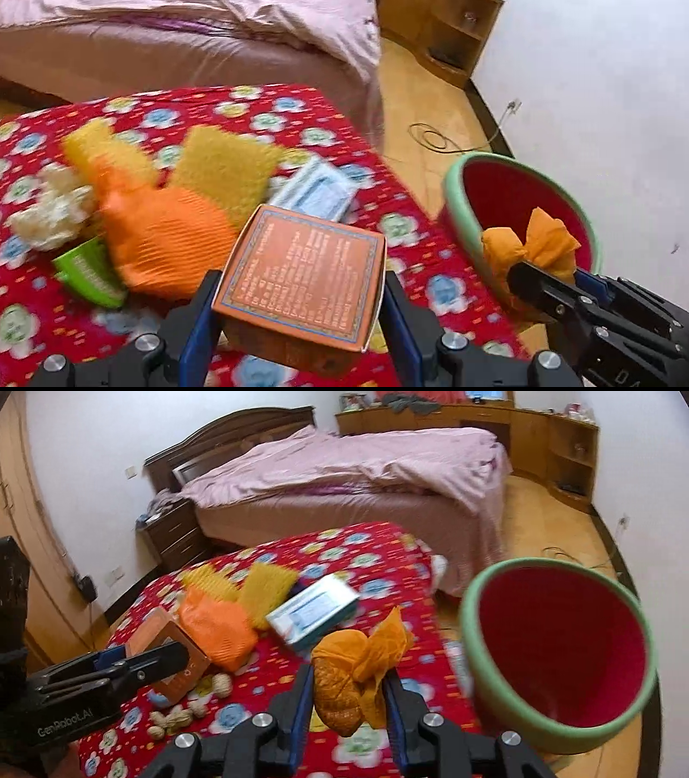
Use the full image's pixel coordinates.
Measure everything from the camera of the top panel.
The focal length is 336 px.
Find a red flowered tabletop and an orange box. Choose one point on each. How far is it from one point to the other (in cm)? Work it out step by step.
Red flowered tabletop: at (36, 349), depth ≈ 14.7 cm
Orange box: at (301, 284), depth ≈ 10.0 cm
Gap in the image plane ≈ 18.9 cm
Depth gap = 14.7 - 10.0 = 4.7 cm
Total distance = sqrt(gap in the image plane^2 + depth gap^2) = sqrt(18.9^2 + 4.7^2) = 19.5 cm
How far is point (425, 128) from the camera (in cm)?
170.6
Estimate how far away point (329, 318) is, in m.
0.093
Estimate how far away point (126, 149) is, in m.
0.242
